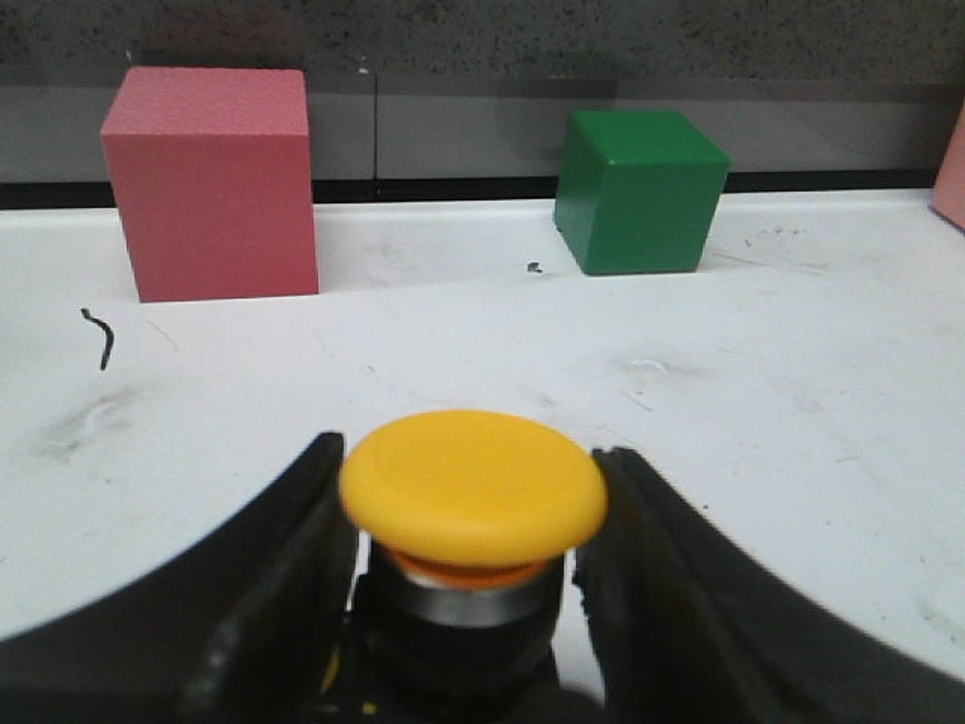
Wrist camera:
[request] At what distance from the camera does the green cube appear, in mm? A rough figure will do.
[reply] 270 millimeters
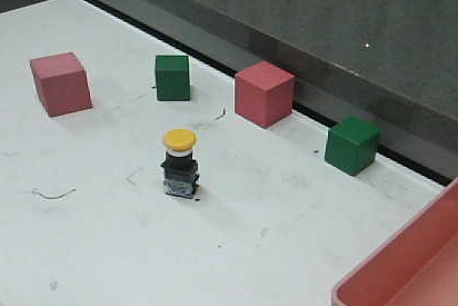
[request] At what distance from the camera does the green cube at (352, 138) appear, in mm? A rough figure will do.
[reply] 673 millimeters
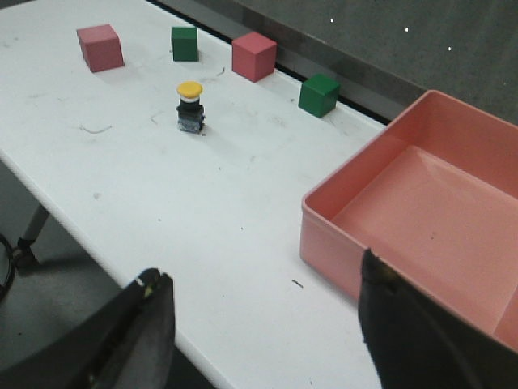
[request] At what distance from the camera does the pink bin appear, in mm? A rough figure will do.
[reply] 567 millimeters
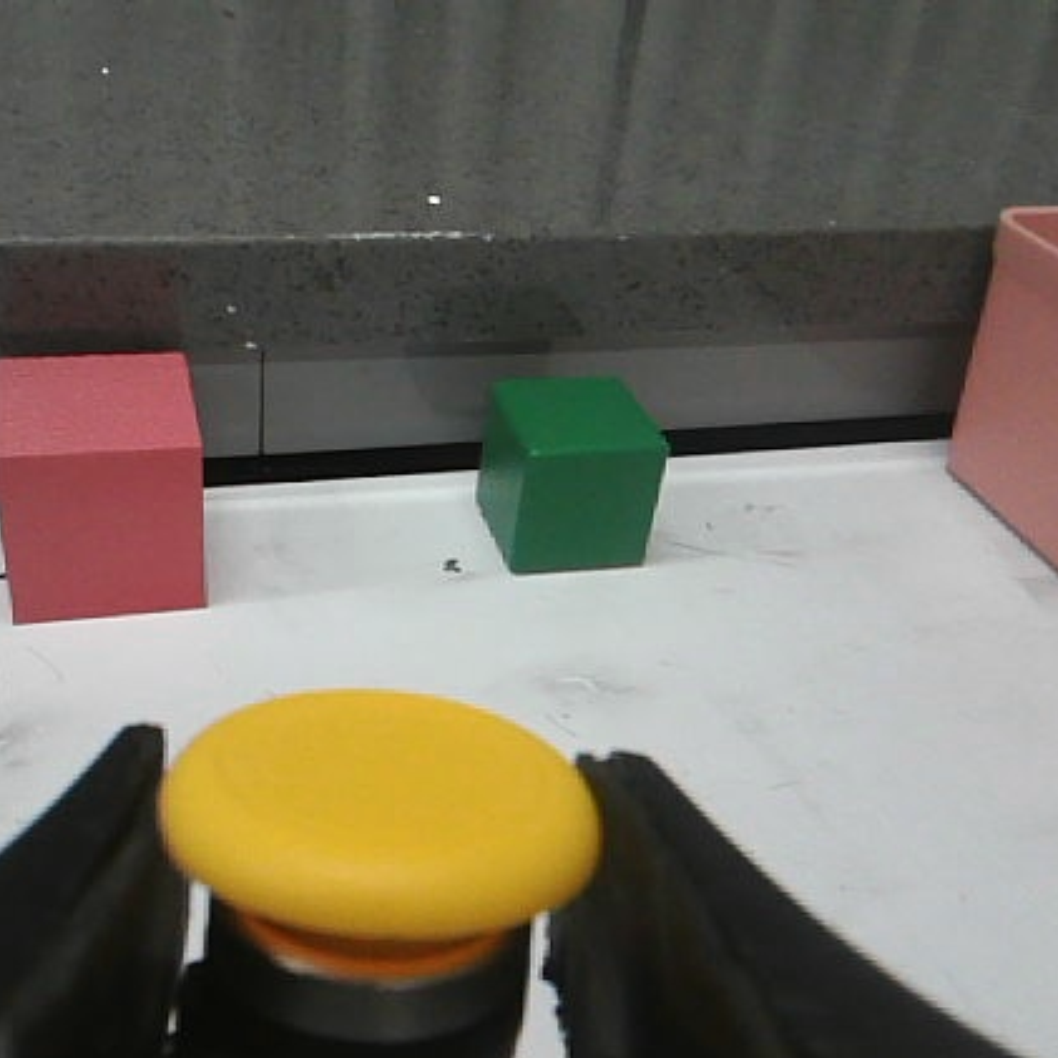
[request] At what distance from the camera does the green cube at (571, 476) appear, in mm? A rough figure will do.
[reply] 398 millimeters
